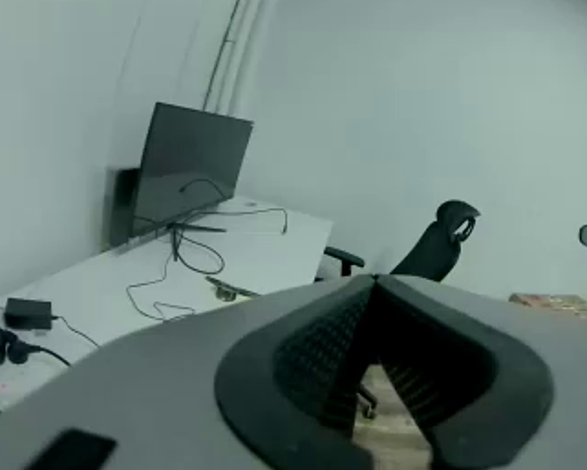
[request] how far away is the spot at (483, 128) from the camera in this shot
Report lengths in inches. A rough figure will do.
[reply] Maybe 53 in.
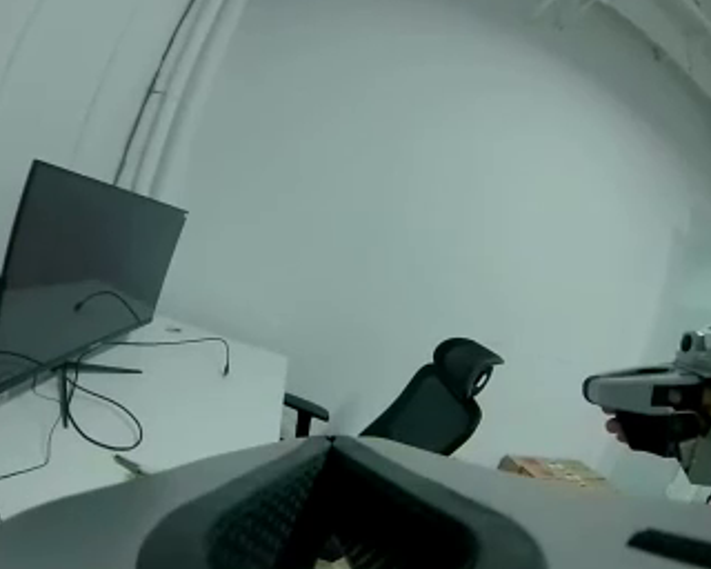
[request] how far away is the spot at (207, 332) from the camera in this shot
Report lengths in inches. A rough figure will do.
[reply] Maybe 53 in.
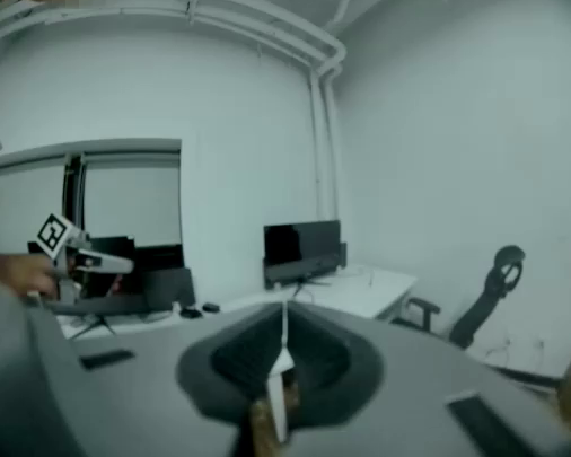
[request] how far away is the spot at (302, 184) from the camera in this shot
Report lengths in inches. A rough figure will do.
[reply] Maybe 55 in.
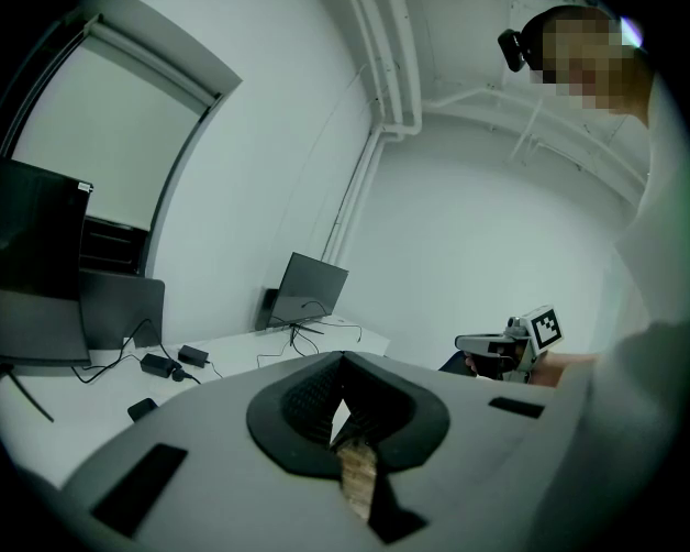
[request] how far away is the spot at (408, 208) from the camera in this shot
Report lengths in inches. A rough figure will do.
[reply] Maybe 61 in.
